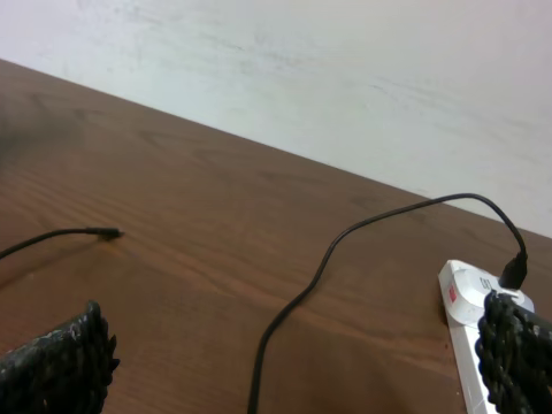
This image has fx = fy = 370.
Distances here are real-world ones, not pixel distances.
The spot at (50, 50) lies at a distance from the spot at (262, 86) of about 0.39 meters.
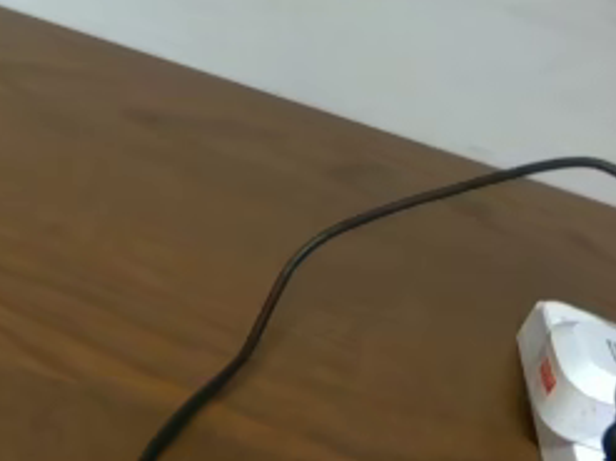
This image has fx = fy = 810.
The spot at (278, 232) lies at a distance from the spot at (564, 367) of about 0.16 meters.
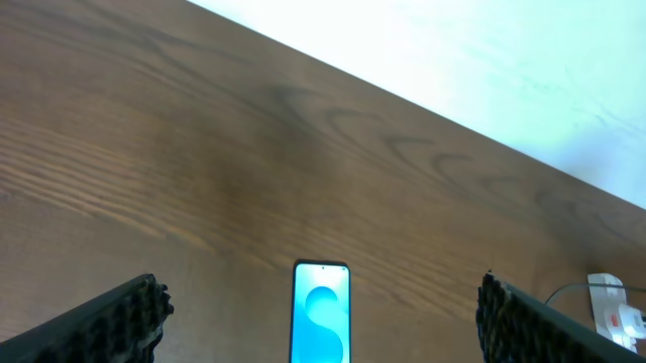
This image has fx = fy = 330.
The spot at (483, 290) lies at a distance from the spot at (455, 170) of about 0.52 meters.
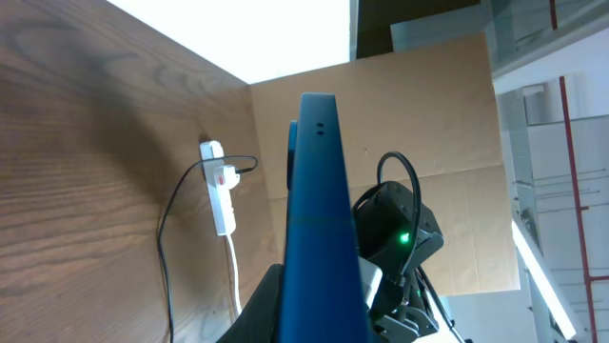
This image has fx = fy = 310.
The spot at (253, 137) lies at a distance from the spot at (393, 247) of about 0.83 meters.
